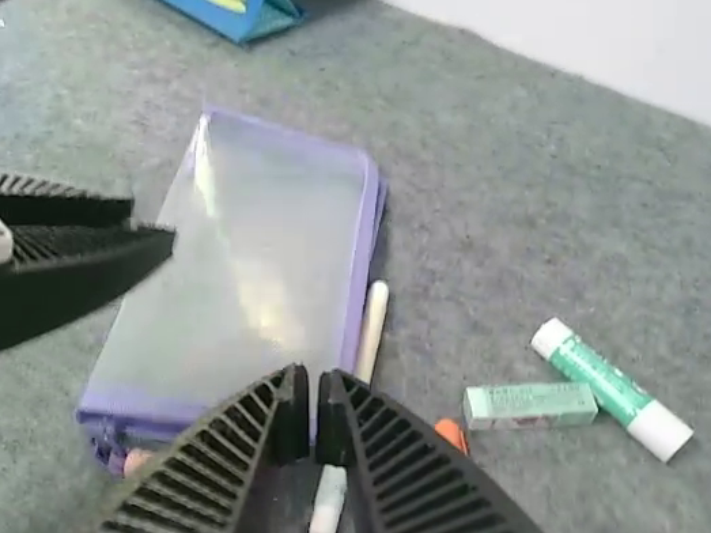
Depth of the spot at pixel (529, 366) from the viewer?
roughly 32.0 centimetres
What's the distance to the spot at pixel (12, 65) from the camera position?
roughly 50.8 centimetres
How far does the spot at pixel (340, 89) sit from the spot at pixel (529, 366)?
roughly 27.5 centimetres
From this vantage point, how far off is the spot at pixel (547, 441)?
roughly 29.3 centimetres
